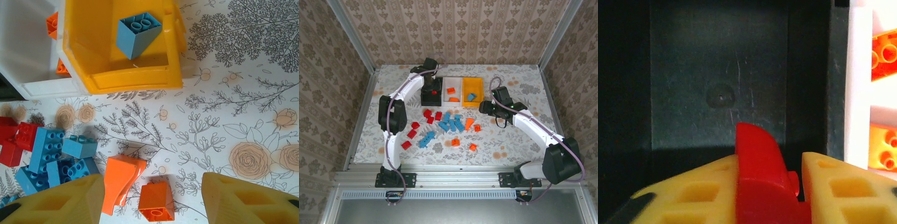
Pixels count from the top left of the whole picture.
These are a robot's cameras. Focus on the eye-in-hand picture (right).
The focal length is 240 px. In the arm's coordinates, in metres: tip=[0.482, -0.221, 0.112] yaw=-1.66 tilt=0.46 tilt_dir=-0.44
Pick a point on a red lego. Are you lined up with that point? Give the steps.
Red lego: pixel (759, 171)
Where the gripper would land: (773, 164)
Error right in the picture ≈ -0.008 m
Error up in the picture ≈ 0.006 m (measured in the arm's xy plane; from this camera angle, the point appears below the landing spot)
Picture right, in the arm's axes = (cos(yaw), sin(yaw)) = (cos(-1.66), sin(-1.66)) = (-0.089, -0.996)
Picture up, in the arm's axes = (-sin(yaw), cos(yaw)) = (0.996, -0.089)
Move = error right * picture right + error up * picture up = -0.008 * (-0.089, -0.996) + 0.006 * (0.996, -0.089) = (0.007, 0.007) m
New position = tip + move = (0.482, -0.221) + (0.007, 0.007) = (0.489, -0.214) m
Distance to move = sqrt(0.007^2 + 0.007^2) = 0.010 m
Lined up (within 0.02 m)? 0.010 < 0.02, so yes
